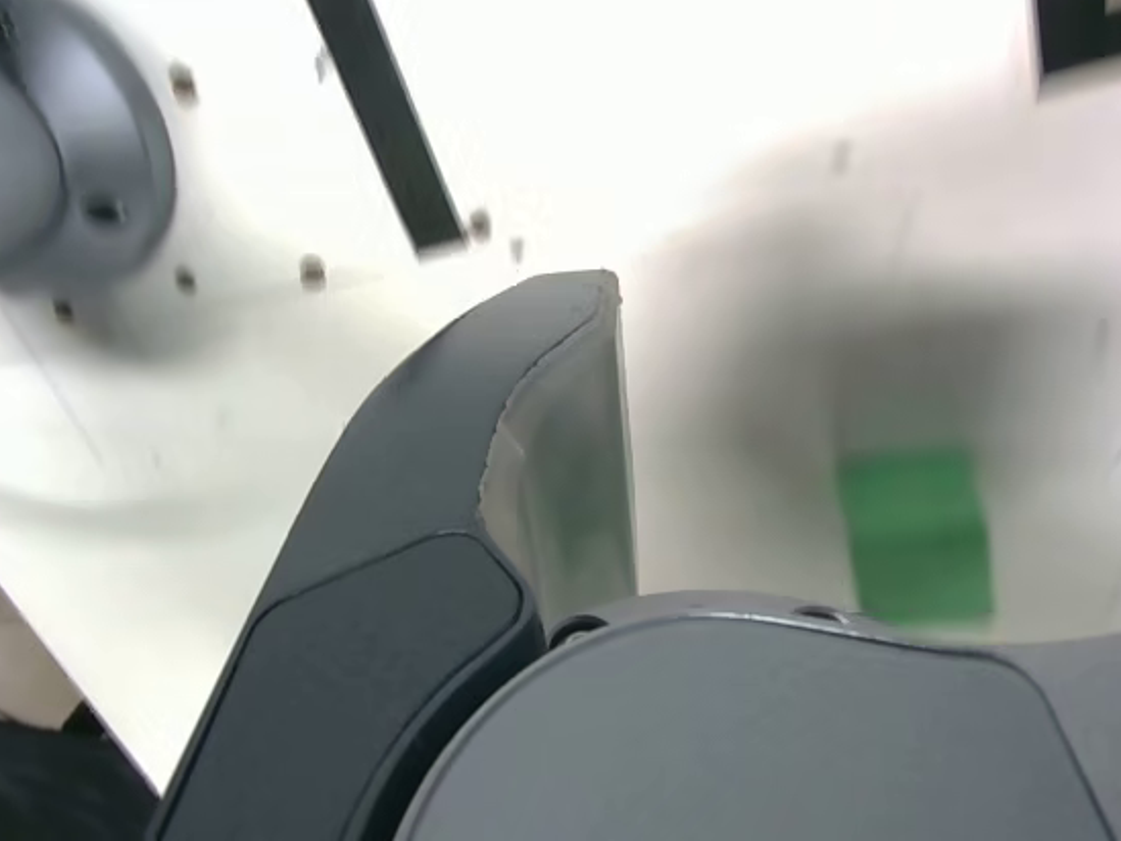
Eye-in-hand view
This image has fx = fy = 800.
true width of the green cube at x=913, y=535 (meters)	0.041
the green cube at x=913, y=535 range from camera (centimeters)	23.1
